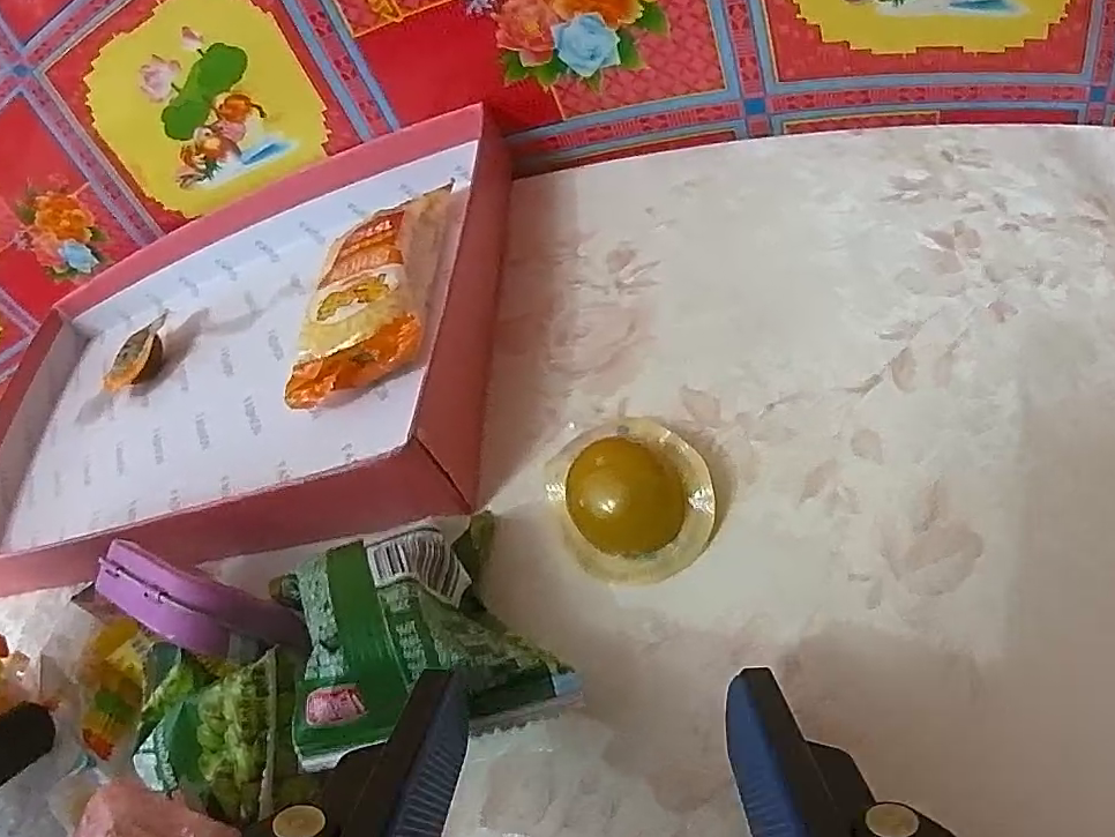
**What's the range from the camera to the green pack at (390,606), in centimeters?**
Approximately 12.7 cm

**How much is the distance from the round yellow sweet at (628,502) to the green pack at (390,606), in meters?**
Approximately 0.055 m

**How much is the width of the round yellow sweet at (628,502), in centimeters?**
Approximately 2.7 cm

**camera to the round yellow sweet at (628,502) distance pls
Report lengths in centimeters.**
Approximately 15.2 cm

